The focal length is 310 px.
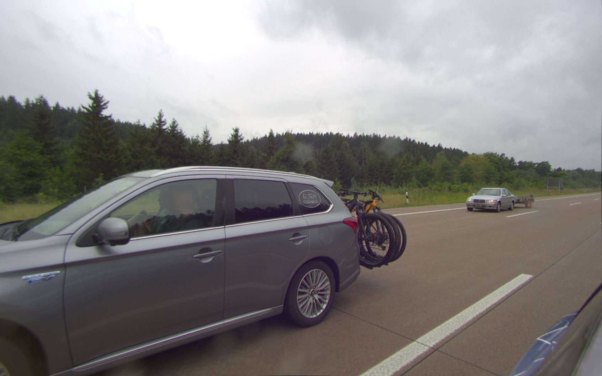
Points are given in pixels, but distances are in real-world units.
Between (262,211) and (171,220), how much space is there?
85 cm

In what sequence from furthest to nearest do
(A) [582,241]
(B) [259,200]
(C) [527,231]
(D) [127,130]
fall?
(D) [127,130]
(C) [527,231]
(A) [582,241]
(B) [259,200]

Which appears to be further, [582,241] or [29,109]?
[29,109]

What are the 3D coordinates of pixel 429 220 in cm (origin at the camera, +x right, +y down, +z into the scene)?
(557, 146, 1313)

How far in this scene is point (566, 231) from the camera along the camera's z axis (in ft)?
33.2

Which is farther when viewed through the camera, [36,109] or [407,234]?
[36,109]

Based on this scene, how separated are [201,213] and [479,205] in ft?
63.0

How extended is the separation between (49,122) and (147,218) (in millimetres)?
44112

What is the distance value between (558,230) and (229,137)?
55.0 m

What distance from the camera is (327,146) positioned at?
243ft

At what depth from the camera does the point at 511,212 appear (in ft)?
56.5

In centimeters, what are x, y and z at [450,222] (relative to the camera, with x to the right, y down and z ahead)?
(615, 147, 1247)

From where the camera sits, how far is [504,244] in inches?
311

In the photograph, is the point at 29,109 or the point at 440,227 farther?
the point at 29,109

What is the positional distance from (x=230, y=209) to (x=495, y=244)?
7531 millimetres

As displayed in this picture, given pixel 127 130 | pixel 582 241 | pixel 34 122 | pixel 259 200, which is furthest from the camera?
pixel 127 130

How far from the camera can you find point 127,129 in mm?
43992

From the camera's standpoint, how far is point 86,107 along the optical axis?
120ft

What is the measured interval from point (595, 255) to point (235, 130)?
57.3m

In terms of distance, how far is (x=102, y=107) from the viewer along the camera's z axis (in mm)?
37459

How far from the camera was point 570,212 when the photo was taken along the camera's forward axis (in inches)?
680

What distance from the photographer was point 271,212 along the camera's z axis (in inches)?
134

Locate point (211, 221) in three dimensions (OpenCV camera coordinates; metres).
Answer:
(-1.05, 0.43, 3.81)
